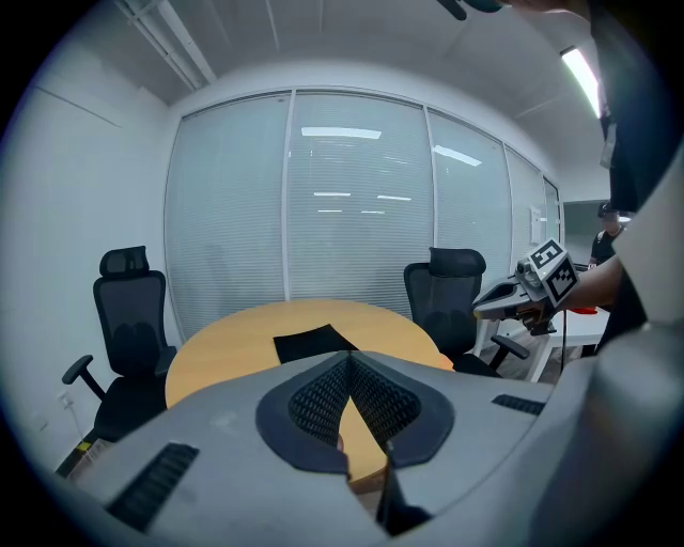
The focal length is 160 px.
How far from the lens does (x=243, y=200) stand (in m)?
0.910

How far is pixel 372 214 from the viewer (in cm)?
101.4

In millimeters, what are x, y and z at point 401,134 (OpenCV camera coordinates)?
(425, -1026, 936)

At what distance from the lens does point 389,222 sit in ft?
3.390

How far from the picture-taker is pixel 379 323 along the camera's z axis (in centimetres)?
69.9

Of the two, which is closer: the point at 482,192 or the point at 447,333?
the point at 447,333

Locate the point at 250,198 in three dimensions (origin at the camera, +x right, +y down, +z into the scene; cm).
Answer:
(-60.9, -48.7, 91.5)

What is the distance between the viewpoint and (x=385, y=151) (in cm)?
95.1

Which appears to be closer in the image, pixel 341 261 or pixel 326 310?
pixel 326 310

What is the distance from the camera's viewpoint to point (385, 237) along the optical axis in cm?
104.7

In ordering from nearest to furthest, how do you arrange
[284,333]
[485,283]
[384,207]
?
[284,333] < [384,207] < [485,283]

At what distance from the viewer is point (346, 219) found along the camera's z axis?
100.5cm

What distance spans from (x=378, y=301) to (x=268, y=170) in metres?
1.170

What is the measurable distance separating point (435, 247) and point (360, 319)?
79.2 cm

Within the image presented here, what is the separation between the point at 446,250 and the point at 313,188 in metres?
0.861

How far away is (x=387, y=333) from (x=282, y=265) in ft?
2.480

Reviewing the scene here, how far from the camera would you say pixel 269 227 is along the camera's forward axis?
3.154 feet

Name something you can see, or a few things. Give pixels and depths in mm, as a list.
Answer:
- bag (315, 343): 540 mm
